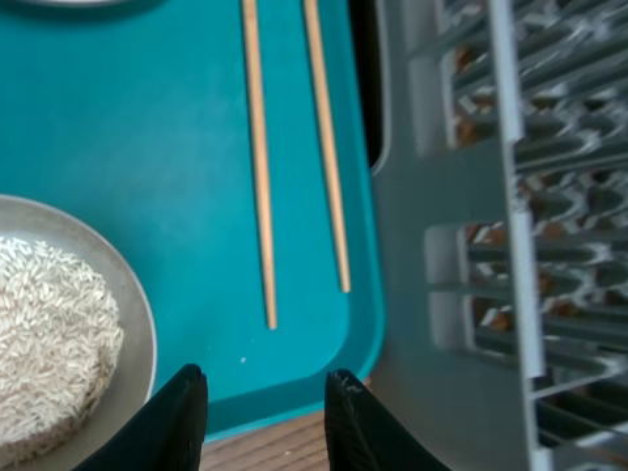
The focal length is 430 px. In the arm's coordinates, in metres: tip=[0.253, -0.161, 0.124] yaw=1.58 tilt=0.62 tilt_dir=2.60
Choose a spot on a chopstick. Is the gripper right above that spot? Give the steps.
Chopstick: at (323, 98)
Where the gripper would land: (177, 318)
Error right in the image: about 0.080 m
Error up in the image: about 0.124 m
Image right, in the arm's axes = (cos(yaw), sin(yaw)) = (cos(1.58), sin(1.58)) = (-0.009, 1.000)
Image up, in the arm's axes = (-sin(yaw), cos(yaw)) = (-1.000, -0.009)
Move = error right * image right + error up * image up = 0.080 * (-0.009, 1.000) + 0.124 * (-1.000, -0.009) = (-0.125, 0.079) m
Target = tip + move = (0.253, -0.161) + (-0.125, 0.079) = (0.128, -0.082) m
Distance to move = sqrt((-0.125)^2 + 0.079^2) = 0.148 m
Lined up (within 0.02 m)? 0.148 >= 0.02, so no
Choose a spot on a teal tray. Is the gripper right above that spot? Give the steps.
Teal tray: at (71, 109)
Where the gripper would land: (177, 318)
Error right in the image: about -0.053 m
Error up in the image: about 0.101 m
Image right, in the arm's axes = (cos(yaw), sin(yaw)) = (cos(1.58), sin(1.58)) = (-0.009, 1.000)
Image up, in the arm's axes = (-sin(yaw), cos(yaw)) = (-1.000, -0.009)
Move = error right * image right + error up * image up = -0.053 * (-0.009, 1.000) + 0.101 * (-1.000, -0.009) = (-0.101, -0.054) m
Target = tip + move = (0.253, -0.161) + (-0.101, -0.054) = (0.152, -0.215) m
Distance to move = sqrt((-0.101)^2 + (-0.054)^2) = 0.115 m
Lined up (within 0.02 m)? 0.115 >= 0.02, so no
